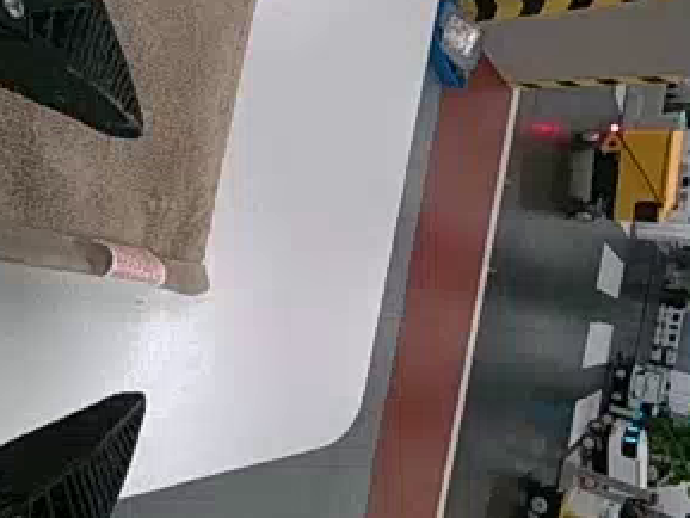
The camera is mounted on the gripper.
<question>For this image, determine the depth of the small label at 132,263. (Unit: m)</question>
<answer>about 0.239 meters</answer>
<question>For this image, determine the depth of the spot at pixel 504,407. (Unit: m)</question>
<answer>about 3.633 meters</answer>
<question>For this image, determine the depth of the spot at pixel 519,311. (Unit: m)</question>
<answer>about 3.588 meters</answer>
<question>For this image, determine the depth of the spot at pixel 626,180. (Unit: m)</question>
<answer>about 4.016 meters</answer>
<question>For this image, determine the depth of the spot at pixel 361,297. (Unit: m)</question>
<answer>about 0.399 meters</answer>
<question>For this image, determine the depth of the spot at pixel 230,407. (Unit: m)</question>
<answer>about 0.304 meters</answer>
